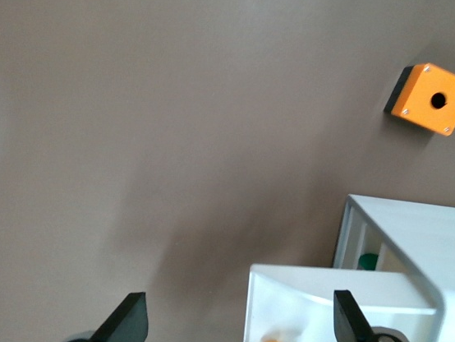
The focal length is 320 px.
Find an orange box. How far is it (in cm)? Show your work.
Pixel: (432, 97)
Opposite edges: (419, 124), (444, 69)
Apparent size = √((444 − 419)² + (124 − 69)²) = 60 px
Physical size ≈ 7.5 cm
Distance from the camera = focal length × physical size / apparent size = 320 × 7.5 / 60 = 40.0 cm
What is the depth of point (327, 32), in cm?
44.8
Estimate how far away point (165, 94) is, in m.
0.473
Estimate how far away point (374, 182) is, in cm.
51.2
